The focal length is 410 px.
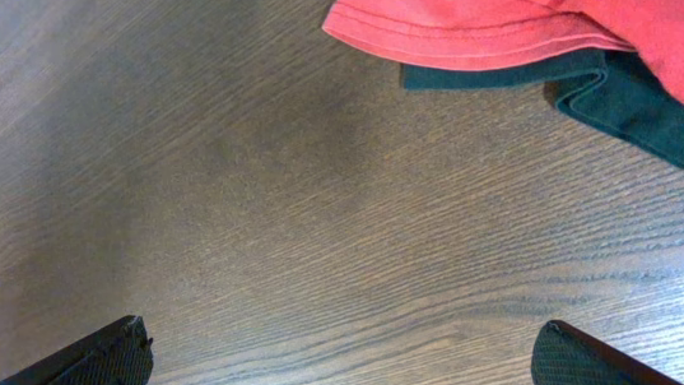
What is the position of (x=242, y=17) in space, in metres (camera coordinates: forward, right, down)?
(0.264, -0.064, -0.113)

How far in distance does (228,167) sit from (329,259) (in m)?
0.091

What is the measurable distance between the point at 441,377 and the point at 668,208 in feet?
0.456

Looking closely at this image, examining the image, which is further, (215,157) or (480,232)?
(215,157)

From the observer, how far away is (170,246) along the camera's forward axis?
11.61 inches

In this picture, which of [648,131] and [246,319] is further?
[246,319]

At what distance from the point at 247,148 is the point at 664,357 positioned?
24.6 centimetres

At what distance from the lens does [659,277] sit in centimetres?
18.8

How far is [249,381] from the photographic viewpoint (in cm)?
27.4

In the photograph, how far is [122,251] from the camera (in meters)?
0.313

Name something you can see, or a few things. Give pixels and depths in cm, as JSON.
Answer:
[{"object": "red cloth", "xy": [549, 7], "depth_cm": 19.0}]

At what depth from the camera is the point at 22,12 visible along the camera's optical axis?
1.133 ft

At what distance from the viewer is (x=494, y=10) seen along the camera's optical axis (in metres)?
0.203

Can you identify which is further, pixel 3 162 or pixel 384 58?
pixel 3 162

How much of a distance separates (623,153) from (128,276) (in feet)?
1.075

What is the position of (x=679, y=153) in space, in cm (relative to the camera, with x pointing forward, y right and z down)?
(17.9, 14.8, -1.7)

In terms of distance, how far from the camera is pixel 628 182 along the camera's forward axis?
7.51 inches

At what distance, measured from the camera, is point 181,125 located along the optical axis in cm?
28.6
